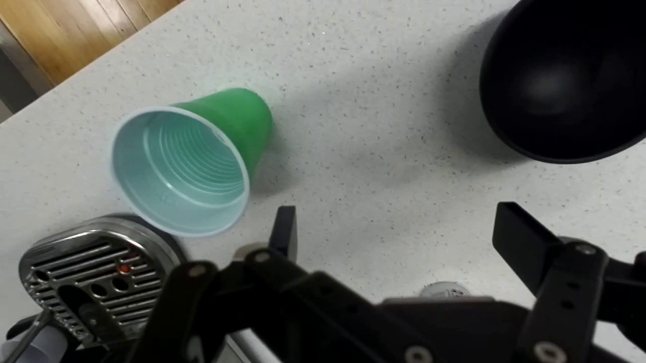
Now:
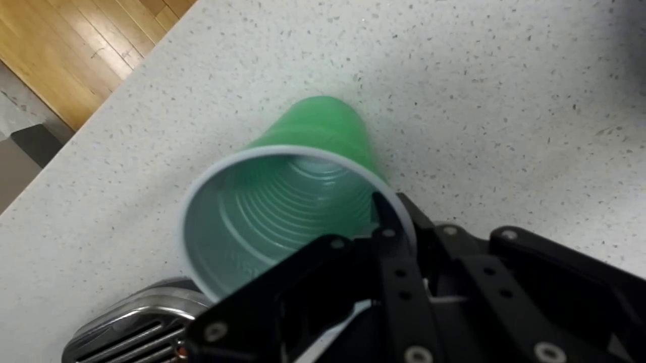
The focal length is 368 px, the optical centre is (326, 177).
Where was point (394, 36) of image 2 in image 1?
[311, 66]
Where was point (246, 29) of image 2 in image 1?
[206, 37]
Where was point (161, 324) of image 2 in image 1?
[109, 245]
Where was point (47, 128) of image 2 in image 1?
[3, 50]
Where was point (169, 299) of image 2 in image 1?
[118, 226]
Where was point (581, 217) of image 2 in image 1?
[421, 212]
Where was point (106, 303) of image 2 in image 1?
[62, 224]
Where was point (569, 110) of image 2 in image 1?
[419, 139]
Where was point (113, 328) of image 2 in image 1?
[67, 244]
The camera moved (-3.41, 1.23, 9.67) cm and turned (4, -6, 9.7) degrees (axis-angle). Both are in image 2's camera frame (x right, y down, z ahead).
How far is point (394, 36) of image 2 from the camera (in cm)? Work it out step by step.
In image 1: (311, 66)
Lens distortion: small
Without the rotation = (311, 66) rotated by (-4, 6, -9.7) degrees = (333, 94)
Disparity in x = 333 - 394 = -61 px
Pixels from centre = 333 - 326 = 7 px
Depth = (focal length · move right - pixels from centre · move ahead) / disparity = (368 · (-3.41) - 7 · 9.67) / (-61) = (-1254.88 - 67.69) / (-61) = -1322.57 / (-61) = 21.7 cm
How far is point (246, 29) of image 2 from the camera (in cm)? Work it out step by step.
In image 1: (206, 37)
Lens distortion: small
Without the rotation = (206, 37) rotated by (-4, 6, -9.7) degrees = (231, 87)
Disparity in y = 87 - 29 = 58 px
Pixels from centre = 87 - 177 = -90 px
Depth = (focal length · move down - pixels from centre · move ahead) / disparity = (368 · 1.23 - (-90) · 9.67) / 58 = (452.64 - (-870.3)) / 58 = 1322.94 / 58 = 22.8 cm
